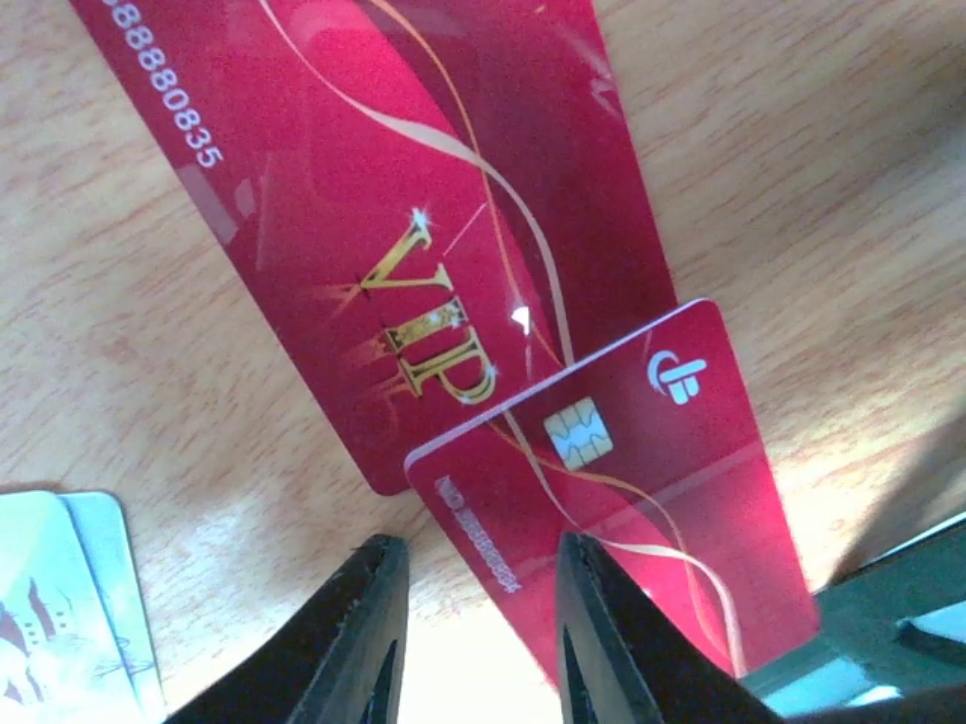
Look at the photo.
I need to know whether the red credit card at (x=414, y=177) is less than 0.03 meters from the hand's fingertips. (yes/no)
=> No.
